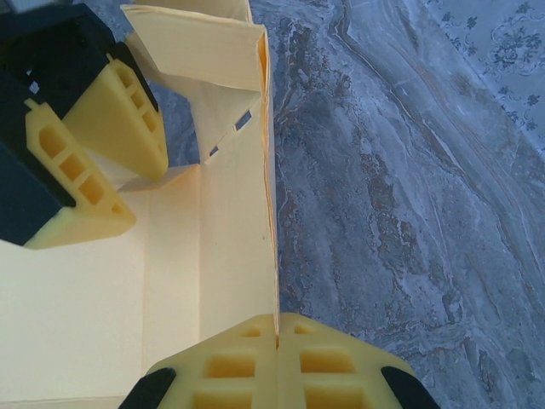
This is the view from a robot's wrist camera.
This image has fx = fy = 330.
Estimate the distance from the camera to pixel (x=116, y=276).
=> Close to 21.0 centimeters.
Estimate the distance from the camera to the paper box near (x=234, y=213).
=> Close to 15.5 centimeters.
Estimate the distance from the camera to pixel (x=381, y=149).
=> Close to 32.8 centimeters.
Estimate the distance from the camera to pixel (x=448, y=228).
=> Close to 32.0 centimeters.
Estimate the distance from the camera to pixel (x=445, y=194).
=> Close to 33.1 centimeters.
Estimate the distance from the camera to pixel (x=42, y=137).
=> Close to 11.8 centimeters.
